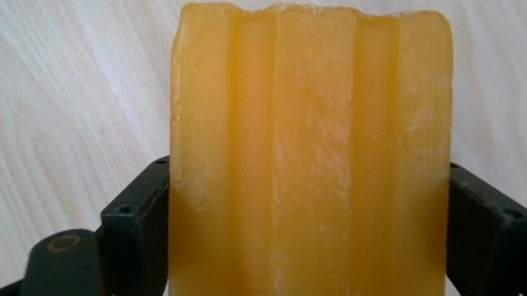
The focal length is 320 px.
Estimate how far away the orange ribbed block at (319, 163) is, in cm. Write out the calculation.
Physical size ~ 6.5 cm
Opposite edges: (170, 162), (447, 164)
Size in the image = sqrt((447 - 170)**2 + (164 - 162)**2) = 277 px
Distance = focal length * physical size / size in the image = 320 * 6.5 / 277 = 7.5 cm
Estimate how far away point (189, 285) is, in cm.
7.5
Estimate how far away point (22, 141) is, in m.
0.131
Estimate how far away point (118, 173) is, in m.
0.132
